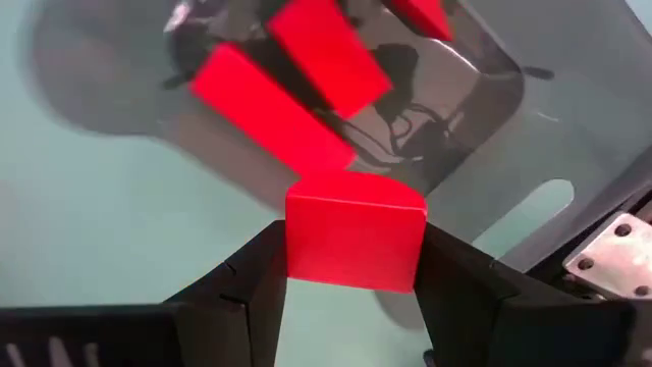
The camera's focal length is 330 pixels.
Could you tell me the width of the red block located at (x=354, y=210)? Answer in cm. Tell me briefly. Answer: Around 3.8 centimeters, I'd say.
How far from the camera would you say the red block located at (x=354, y=210) is? Answer in cm. Answer in a sentence. Answer: It's about 8.9 centimeters away.
